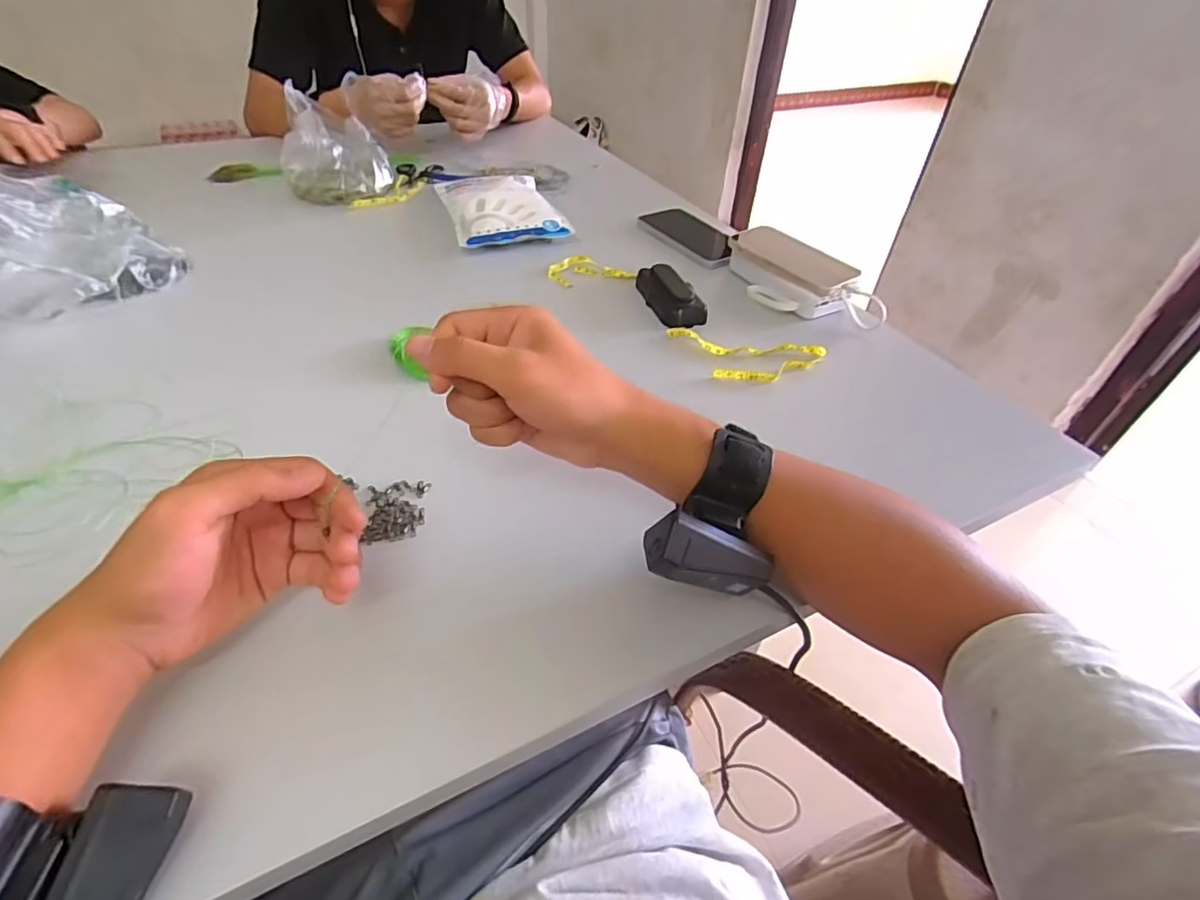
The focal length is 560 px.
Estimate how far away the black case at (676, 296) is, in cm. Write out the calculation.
Opposite edges: (644, 267), (693, 327)
Actual size ≈ 8.3 cm
Size in the image = √((693 − 644)² + (327 − 267)²) = 77 px
Depth = focal length × actual size ÷ size in the image = 560 × 8.3 ÷ 77 = 60.4 cm
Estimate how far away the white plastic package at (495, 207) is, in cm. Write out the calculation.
Opposite edges: (457, 240), (572, 226)
Actual size ≈ 15.7 cm
Size in the image = √((572 − 457)² + (240 − 226)²) = 116 px
Depth = focal length × actual size ÷ size in the image = 560 × 15.7 ÷ 116 = 75.8 cm
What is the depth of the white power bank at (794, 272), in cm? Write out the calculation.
Opposite edges: (732, 249), (842, 305)
Actual size ≈ 13.7 cm
Size in the image = √((842 − 732)² + (305 − 249)²) = 123 px
Depth = focal length × actual size ÷ size in the image = 560 × 13.7 ÷ 123 = 62.4 cm
